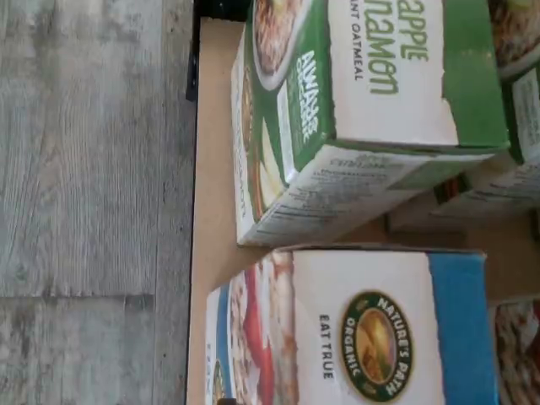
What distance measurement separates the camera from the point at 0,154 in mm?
413

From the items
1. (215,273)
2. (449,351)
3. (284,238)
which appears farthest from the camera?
(215,273)

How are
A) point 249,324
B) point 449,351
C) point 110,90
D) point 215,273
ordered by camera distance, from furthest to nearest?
1. point 110,90
2. point 215,273
3. point 249,324
4. point 449,351

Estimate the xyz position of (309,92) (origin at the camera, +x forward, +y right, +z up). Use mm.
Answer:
(166, 10, 39)

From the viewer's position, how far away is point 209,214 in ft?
1.15

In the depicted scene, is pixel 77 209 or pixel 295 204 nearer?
pixel 295 204

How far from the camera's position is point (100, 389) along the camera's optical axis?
384 millimetres

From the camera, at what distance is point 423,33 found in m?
0.17

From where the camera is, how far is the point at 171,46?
462mm

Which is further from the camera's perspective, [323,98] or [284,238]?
[284,238]

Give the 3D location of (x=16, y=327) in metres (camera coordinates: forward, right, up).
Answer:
(0.384, -0.195, -0.087)

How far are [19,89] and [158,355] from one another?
24.9cm

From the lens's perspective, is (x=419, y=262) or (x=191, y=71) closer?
(x=419, y=262)

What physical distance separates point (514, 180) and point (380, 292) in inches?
5.53

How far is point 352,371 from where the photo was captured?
0.14m

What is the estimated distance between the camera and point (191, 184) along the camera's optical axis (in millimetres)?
434

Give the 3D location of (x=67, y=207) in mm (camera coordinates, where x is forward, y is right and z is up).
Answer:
(412, -169, 3)

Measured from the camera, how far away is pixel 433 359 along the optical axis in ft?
0.47

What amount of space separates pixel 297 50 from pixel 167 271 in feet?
0.90

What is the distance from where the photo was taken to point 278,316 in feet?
0.47

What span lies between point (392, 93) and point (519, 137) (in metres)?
0.10

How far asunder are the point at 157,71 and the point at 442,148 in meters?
0.35

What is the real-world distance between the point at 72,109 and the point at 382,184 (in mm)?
326
